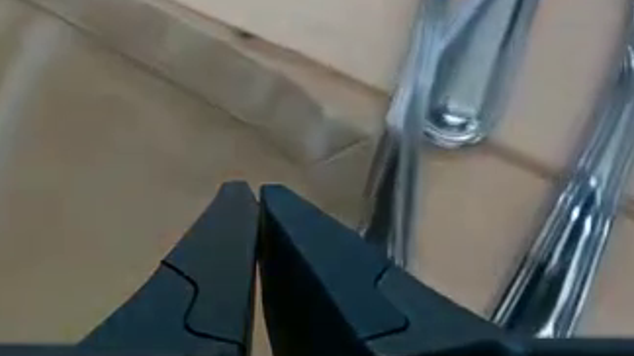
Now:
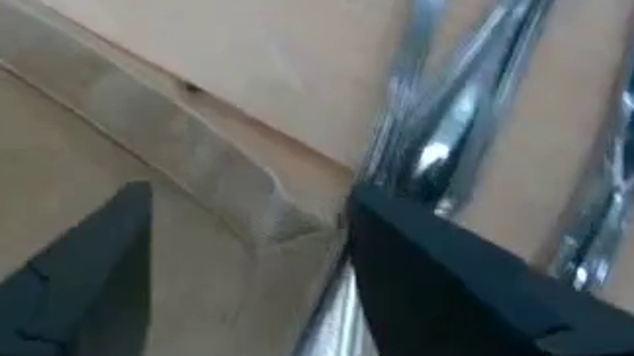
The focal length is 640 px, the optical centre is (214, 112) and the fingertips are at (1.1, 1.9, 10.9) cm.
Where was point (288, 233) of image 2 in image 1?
[337, 147]
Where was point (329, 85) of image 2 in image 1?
[364, 18]
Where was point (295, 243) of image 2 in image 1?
[344, 154]
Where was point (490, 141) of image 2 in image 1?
[511, 61]
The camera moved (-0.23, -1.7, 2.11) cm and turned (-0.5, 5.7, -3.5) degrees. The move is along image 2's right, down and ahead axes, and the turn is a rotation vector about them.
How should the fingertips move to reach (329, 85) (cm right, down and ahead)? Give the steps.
Match in image 1: (364, 18)
Lens distortion: small
With the camera's turn undone = (364, 18) rotated by (0.5, -5.7, 3.5) degrees = (304, 21)
Shift in y = 21 - 85 = -64 px
Pixels from centre = 21 - 112 = -91 px
Depth = (focal length · move down - pixels from centre · move ahead) / shift = (640 · (-1.7) - (-91) · 2.11) / (-64) = (-1088 - (-192.01)) / (-64) = -895.99 / (-64) = 14.0 cm
Right of the camera = (x - centre x) · depth / focal length = (329 - 214) · 14.0 / 640 = 2.5 cm
Down from the camera = (y - centre y) · depth / focal length = (85 - 112) · 14.0 / 640 = -0.6 cm
Offset = (right, down, depth) - fingertips = (2.5, -0.6, 14.0) - (1.1, 1.9, 10.9) = (1.4, -2.5, 3.1) cm
Between the fingers? no
